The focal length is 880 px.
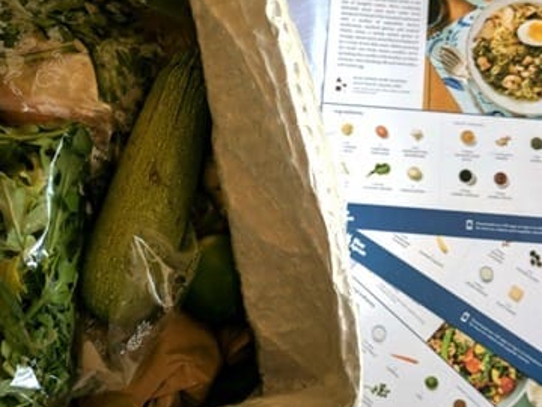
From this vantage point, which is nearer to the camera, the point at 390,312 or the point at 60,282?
the point at 60,282

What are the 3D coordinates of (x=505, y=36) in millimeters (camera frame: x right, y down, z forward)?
(202, -144, 766)

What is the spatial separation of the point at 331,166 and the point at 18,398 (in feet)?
0.81

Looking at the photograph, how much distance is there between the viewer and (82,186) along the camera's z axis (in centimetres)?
56

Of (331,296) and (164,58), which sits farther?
(164,58)

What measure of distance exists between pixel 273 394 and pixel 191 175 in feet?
0.49

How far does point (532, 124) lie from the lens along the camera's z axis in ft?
2.48

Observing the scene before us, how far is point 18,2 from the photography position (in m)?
0.60

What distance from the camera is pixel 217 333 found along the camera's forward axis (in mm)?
630

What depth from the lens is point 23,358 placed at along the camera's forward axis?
53cm

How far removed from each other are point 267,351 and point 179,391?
0.24 ft

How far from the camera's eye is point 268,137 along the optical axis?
513 millimetres

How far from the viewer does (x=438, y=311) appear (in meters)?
0.73

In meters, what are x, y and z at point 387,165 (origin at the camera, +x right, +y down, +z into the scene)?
(0.10, -0.03, 0.74)

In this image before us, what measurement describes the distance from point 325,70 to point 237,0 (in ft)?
0.83

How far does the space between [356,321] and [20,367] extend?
0.21 meters

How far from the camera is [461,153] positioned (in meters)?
0.75

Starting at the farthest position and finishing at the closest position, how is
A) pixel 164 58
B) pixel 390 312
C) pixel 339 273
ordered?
1. pixel 390 312
2. pixel 164 58
3. pixel 339 273

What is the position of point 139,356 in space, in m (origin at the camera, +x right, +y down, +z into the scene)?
(-0.09, 0.10, 0.59)

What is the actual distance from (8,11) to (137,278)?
20cm

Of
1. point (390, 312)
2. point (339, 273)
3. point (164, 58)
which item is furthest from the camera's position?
point (390, 312)

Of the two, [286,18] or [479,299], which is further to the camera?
[479,299]

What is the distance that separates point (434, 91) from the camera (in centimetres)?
76
